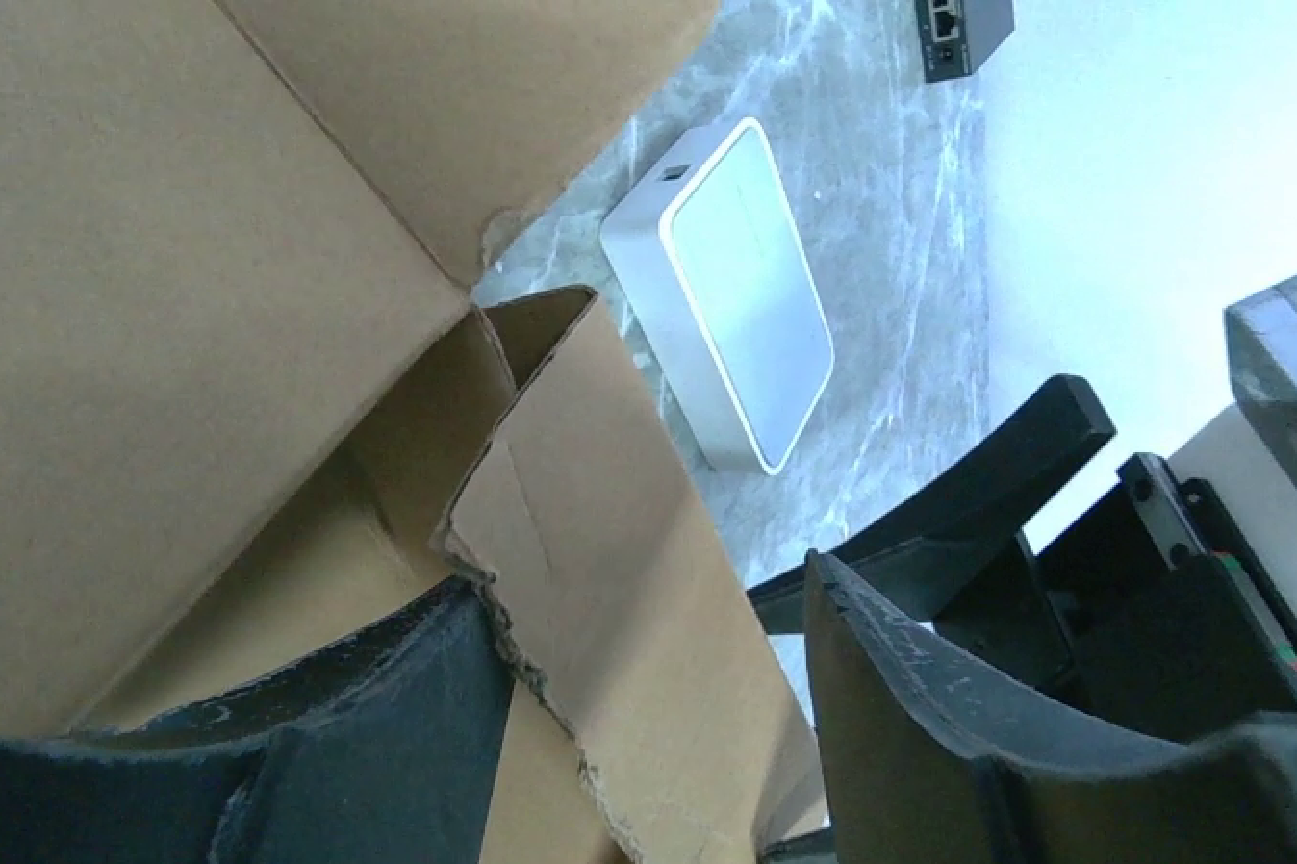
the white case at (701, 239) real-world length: 11.0 cm
